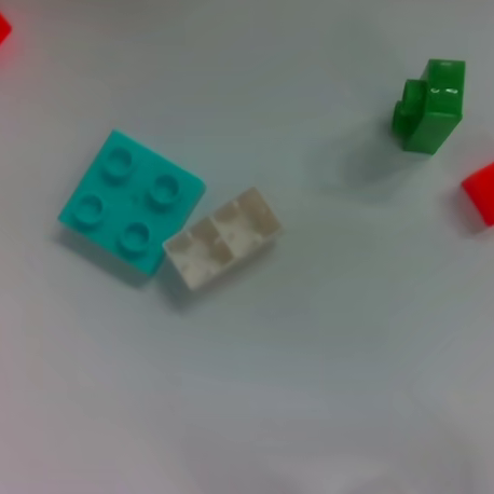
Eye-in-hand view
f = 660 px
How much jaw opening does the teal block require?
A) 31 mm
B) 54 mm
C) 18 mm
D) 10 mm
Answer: A
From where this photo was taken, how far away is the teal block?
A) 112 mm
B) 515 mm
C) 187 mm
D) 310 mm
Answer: C
